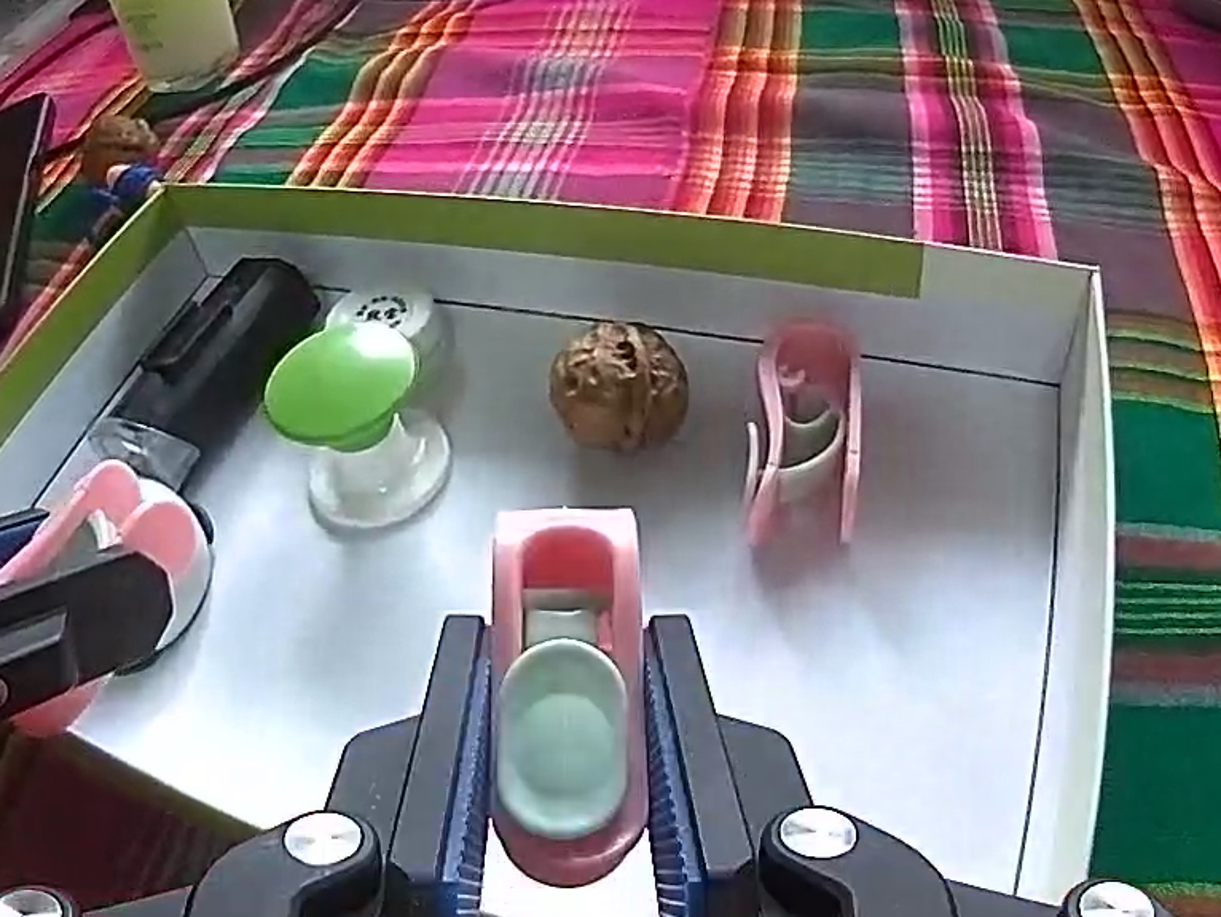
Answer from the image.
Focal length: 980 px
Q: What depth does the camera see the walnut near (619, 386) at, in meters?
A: 0.195 m.
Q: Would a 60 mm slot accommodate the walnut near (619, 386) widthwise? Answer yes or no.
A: Yes.
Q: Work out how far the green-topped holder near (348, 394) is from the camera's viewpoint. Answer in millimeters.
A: 195 mm.
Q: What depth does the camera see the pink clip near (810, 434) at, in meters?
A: 0.190 m.
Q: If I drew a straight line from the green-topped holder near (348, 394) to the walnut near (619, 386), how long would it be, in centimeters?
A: 5.4 cm.
